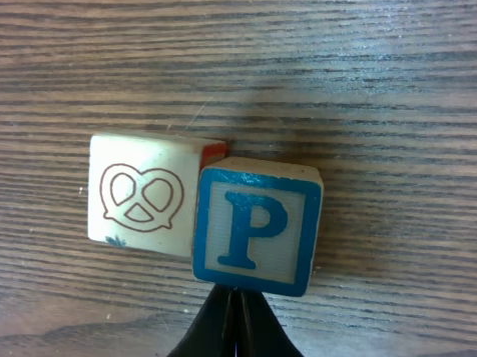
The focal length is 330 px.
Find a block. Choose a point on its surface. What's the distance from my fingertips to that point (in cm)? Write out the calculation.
Where the fingertips would meet: at (234, 294), depth ≈ 9.5 cm
Block: at (259, 195), depth ≈ 7.6 cm
Ahead = object depth − fingertip depth = 7.6 − 9.5 = -1.9 cm
Right of the fingertips ≈ 0.6 cm
Down from the fingertips ≈ -3.0 cm
Distance = √(ahead² + right² + down²) = √((-1.9)² + 0.6² + (-3.0)²) = 3.6 cm
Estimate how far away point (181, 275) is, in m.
0.118
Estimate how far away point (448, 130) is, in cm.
9.4
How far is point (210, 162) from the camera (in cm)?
8.8
